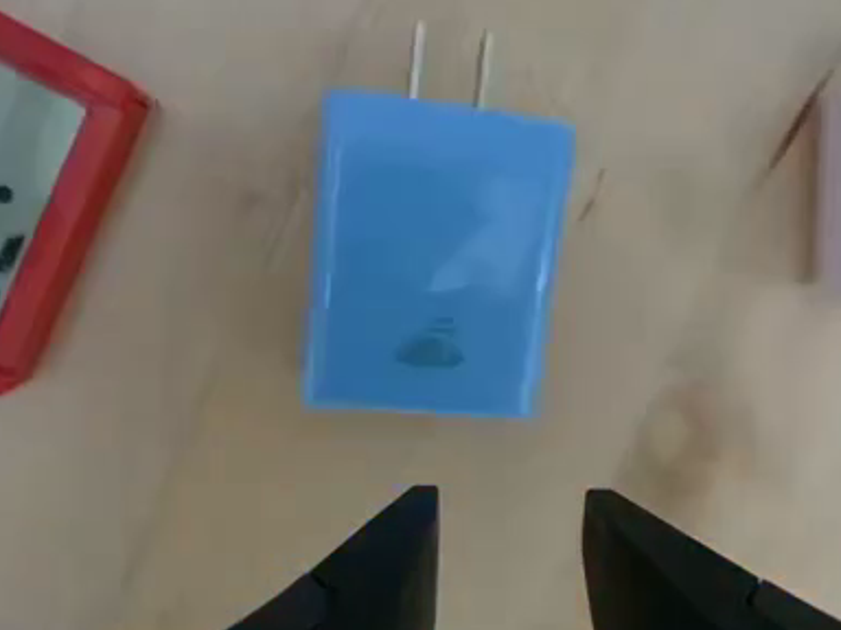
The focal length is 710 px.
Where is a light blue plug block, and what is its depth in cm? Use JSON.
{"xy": [447, 171], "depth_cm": 12.2}
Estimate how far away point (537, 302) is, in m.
0.130
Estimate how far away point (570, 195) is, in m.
0.156
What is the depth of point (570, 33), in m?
0.148
